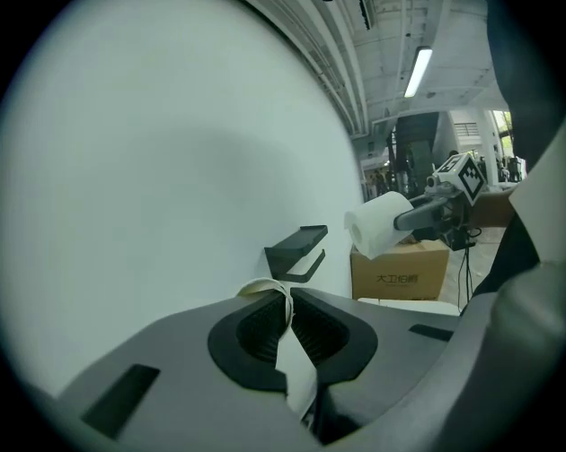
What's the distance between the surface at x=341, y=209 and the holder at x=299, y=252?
The distance is about 0.818 metres.

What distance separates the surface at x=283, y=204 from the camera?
0.358 metres or so.

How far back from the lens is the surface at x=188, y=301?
Maybe 0.154 metres.

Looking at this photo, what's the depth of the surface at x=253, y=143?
It's about 0.285 metres away.

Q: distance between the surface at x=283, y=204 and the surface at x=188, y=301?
Best guess: 0.294 metres.

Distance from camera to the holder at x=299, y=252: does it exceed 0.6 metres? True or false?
False.

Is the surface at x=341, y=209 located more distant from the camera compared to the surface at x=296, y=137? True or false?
True.

